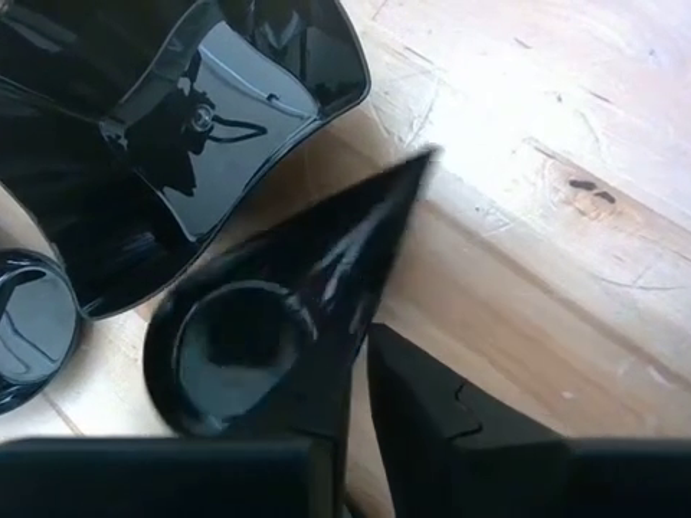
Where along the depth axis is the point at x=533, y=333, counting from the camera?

The point at x=533, y=333 sits about 11.2 cm away.

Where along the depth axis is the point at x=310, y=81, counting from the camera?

The point at x=310, y=81 sits about 12.3 cm away.

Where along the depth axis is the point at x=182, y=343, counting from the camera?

The point at x=182, y=343 sits about 12.1 cm away.

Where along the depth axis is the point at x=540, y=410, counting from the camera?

The point at x=540, y=410 sits about 11.2 cm away.

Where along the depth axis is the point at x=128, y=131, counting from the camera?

The point at x=128, y=131 sits about 13.8 cm away.

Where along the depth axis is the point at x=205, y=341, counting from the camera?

The point at x=205, y=341 sits about 12.0 cm away.

